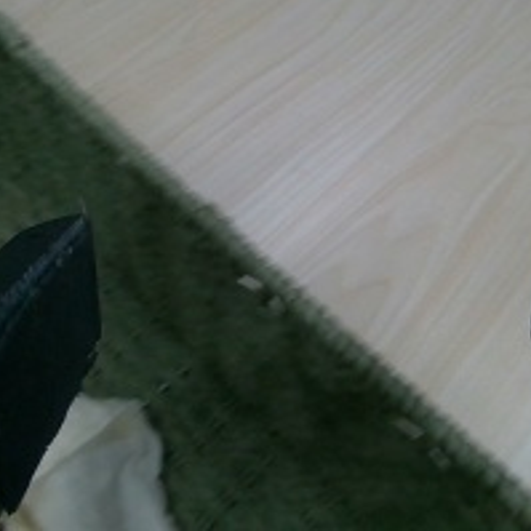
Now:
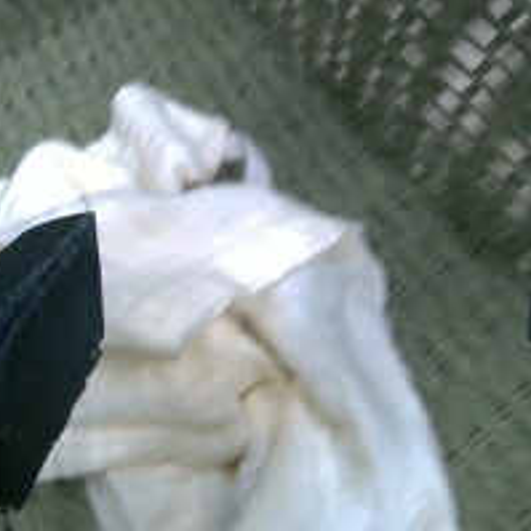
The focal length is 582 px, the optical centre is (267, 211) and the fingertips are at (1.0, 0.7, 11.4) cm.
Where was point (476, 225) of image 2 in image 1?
[239, 391]
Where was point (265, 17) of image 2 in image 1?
[66, 207]
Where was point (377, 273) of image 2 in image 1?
[154, 445]
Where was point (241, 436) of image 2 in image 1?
out of view
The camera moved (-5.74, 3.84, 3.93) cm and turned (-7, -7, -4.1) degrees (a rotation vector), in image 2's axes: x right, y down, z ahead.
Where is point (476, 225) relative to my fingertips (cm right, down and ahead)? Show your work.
Match in image 1: (239, 391)
Lens distortion: small
Without the rotation = (239, 391) rotated by (7, 7, 4.1) degrees = (300, 316)
Parallax in x = 300 − 476 = -176 px
Pixels from centre = 300 − 267 = 33 px
Depth = (focal length × move right − pixels from centre × move ahead) / parallax = (582 × (-5.74) − 33 × 3.93) / (-176) = (-3340.68 − 129.69) / (-176) = -3470.37 / (-176) = 19.7 cm
Right of the camera = (x − centre x) × depth / focal length = (476 − 267) × 19.7 / 582 = 7.1 cm
Down from the camera = (y − centre y) × depth / focal length = (225 − 211) × 19.7 / 582 = 0.5 cm
Offset = (right, down, depth) − fingertips = (7.1, 0.5, 19.7) − (1.0, 0.7, 11.4) = (6.1, -0.2, 8.3) cm
Would closing now pinch that exact spot? no
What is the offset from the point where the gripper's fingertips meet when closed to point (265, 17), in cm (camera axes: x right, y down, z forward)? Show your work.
Match in image 1: (66, 207)
Lens distortion: small
Without the rotation = (66, 207) rotated by (7, 7, 4.1) degrees = (145, 125)
Parallax in x = 145 − 265 = -120 px
Pixels from centre = 145 − 267 = -122 px
Depth = (focal length × move right − pixels from centre × move ahead) / parallax = (582 × (-5.74) − (-122) × 3.93) / (-120) = (-3340.68 − (-479.46)) / (-120) = -2861.22 / (-120) = 23.8 cm
Right of the camera = (x − centre x) × depth / focal length = (265 − 267) × 23.8 / 582 = -0.1 cm
Down from the camera = (y − centre y) × depth / focal length = (17 − 211) × 23.8 / 582 = -7.9 cm
Offset = (right, down, depth) − fingertips = (-0.1, -7.9, 23.8) − (1.0, 0.7, 11.4) = (-1.1, -8.6, 12.4) cm
Would closing now pinch that exact spot? no
